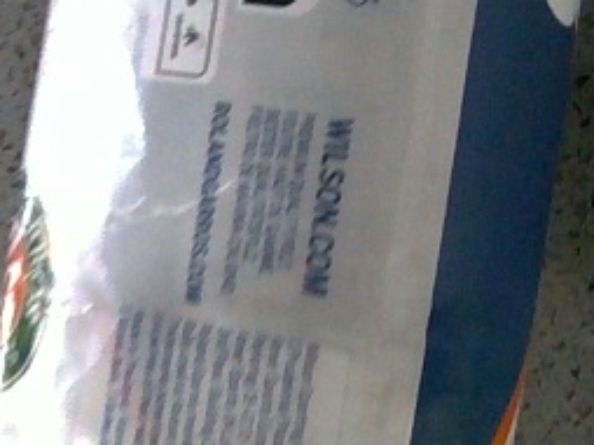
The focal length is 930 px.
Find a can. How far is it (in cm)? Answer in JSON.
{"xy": [298, 113], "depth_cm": 9.8}
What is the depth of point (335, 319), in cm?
9.9
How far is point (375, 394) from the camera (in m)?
0.10
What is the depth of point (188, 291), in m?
0.10
